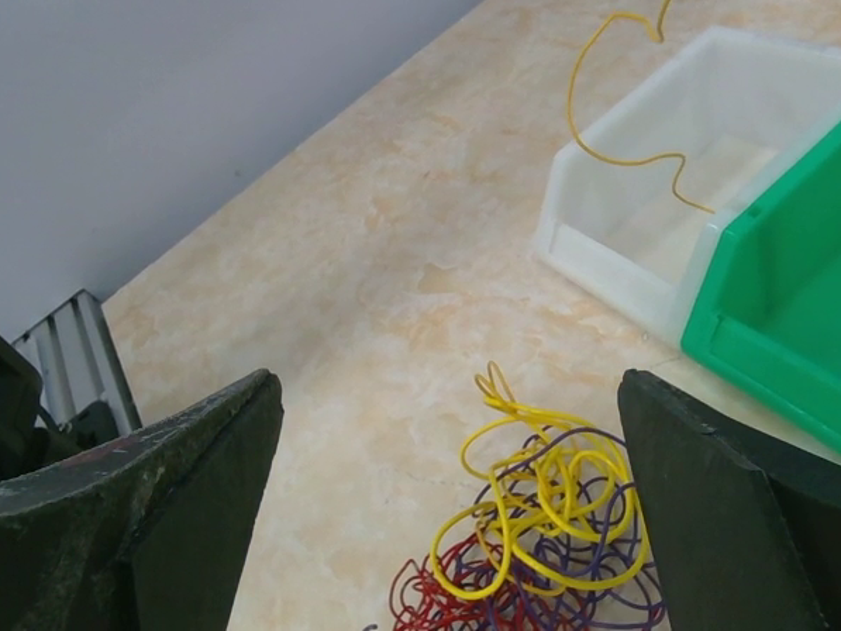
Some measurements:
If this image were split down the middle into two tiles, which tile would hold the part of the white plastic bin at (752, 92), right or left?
right

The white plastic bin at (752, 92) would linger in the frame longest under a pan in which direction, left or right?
right

